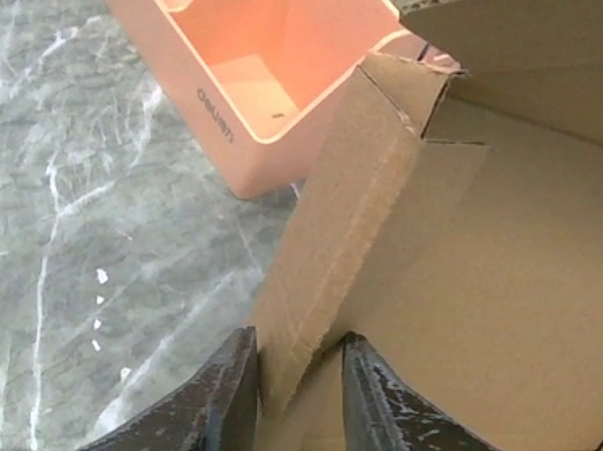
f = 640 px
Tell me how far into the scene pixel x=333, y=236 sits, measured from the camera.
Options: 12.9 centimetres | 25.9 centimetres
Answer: 12.9 centimetres
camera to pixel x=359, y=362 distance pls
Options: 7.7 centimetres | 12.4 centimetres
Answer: 12.4 centimetres
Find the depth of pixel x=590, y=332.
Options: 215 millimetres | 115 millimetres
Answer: 215 millimetres
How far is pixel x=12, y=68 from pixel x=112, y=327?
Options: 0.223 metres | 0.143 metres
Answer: 0.143 metres
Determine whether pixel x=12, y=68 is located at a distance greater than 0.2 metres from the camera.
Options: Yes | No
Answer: Yes
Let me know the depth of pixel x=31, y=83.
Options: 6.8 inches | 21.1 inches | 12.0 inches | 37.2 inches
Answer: 12.0 inches
